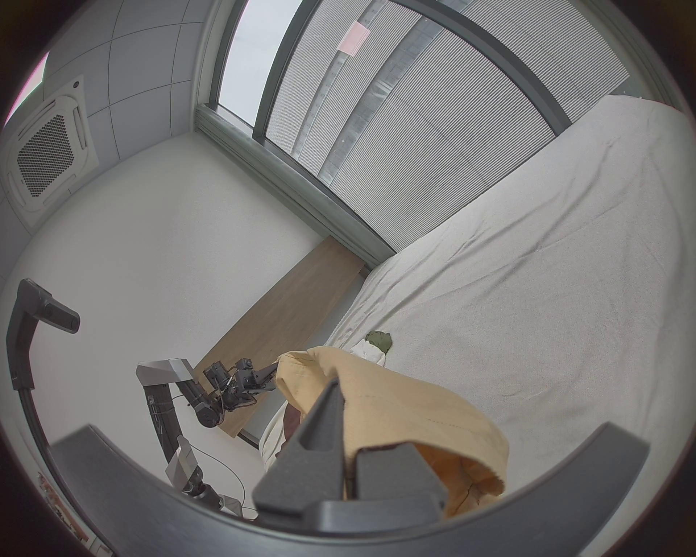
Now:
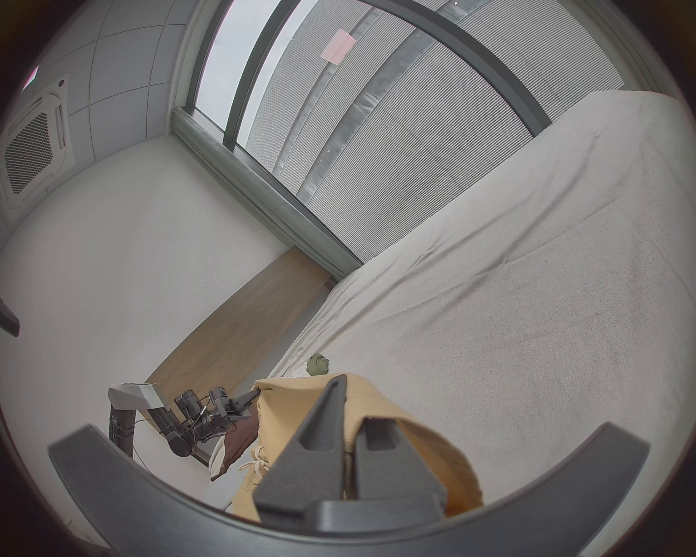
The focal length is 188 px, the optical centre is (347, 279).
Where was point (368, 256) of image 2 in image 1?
[400, 244]
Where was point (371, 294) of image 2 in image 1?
[418, 277]
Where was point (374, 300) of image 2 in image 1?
[424, 282]
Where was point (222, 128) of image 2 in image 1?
[250, 124]
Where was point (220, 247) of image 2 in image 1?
[260, 238]
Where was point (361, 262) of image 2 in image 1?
[394, 250]
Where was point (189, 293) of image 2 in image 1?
[233, 282]
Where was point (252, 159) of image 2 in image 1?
[283, 152]
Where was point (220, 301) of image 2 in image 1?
[264, 289]
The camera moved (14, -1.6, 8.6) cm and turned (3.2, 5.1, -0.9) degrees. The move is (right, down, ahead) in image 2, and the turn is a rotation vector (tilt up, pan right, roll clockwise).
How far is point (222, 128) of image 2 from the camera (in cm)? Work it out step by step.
Match in image 1: (250, 124)
Lens distortion: too large to triangulate
Depth by eye ≈ 123.9 cm
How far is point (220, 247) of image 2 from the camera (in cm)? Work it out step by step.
Match in image 1: (260, 238)
Lens distortion: too large to triangulate
Depth by eye ≈ 118.5 cm
